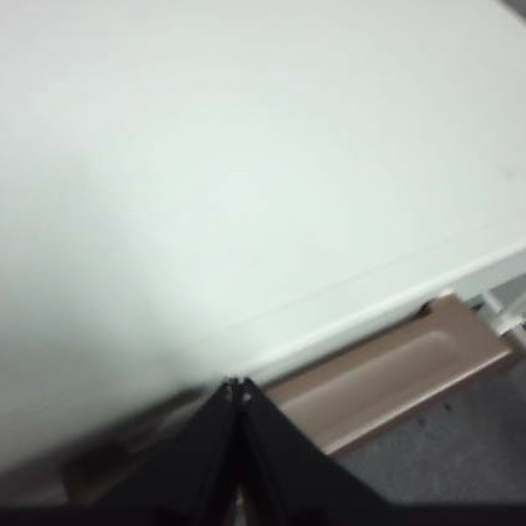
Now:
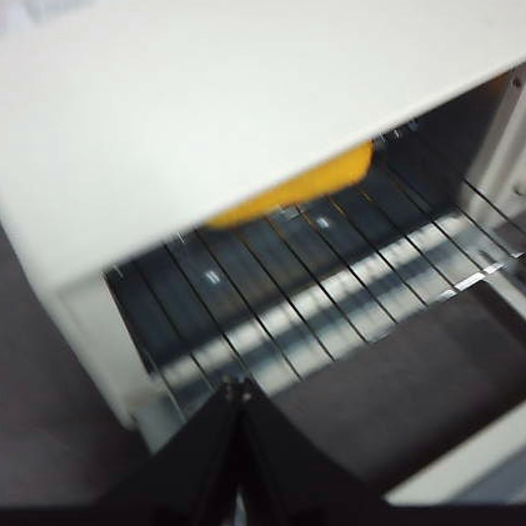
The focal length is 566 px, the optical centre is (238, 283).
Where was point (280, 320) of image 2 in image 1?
hidden
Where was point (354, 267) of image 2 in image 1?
hidden
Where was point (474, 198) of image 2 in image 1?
hidden
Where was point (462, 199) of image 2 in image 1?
hidden
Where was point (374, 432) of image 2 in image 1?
out of view
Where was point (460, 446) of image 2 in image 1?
out of view
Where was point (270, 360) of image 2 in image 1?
out of view
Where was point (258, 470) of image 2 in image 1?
on the gripper
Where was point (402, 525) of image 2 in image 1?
on the gripper
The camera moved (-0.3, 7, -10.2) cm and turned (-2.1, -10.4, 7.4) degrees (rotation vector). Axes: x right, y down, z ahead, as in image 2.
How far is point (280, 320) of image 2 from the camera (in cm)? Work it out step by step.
Match in image 1: hidden, so can't triangulate
Estimated depth ~ 39.9 cm
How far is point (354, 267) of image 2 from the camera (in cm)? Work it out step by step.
Match in image 1: hidden, so can't triangulate
Estimated depth ~ 41.2 cm
